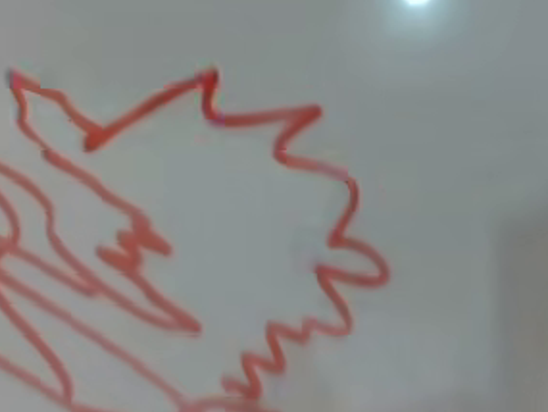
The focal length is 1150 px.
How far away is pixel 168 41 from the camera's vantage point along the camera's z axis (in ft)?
0.874

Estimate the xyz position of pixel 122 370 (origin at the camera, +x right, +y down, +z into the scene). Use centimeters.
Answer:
(-3.5, 3.8, 27.5)

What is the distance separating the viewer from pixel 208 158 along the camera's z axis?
0.877 ft

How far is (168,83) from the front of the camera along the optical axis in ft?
0.877

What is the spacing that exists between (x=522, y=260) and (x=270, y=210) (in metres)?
0.058

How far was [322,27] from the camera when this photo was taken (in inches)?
10.24

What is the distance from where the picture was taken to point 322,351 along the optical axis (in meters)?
0.266

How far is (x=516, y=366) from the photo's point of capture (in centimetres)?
25.9

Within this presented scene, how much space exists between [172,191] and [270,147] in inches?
0.99

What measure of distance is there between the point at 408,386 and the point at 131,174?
0.263ft

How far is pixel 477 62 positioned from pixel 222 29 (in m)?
0.058

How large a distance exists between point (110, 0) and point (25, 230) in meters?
0.057

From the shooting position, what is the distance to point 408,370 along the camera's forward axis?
263mm

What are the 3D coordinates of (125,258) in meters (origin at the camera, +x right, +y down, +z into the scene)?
(-0.034, 0.012, 0.273)

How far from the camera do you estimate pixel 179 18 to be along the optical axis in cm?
26.6

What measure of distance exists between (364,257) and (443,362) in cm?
3.0

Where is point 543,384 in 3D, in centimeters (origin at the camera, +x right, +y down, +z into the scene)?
(6.1, 4.0, 25.8)

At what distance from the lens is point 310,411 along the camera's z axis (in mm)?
268
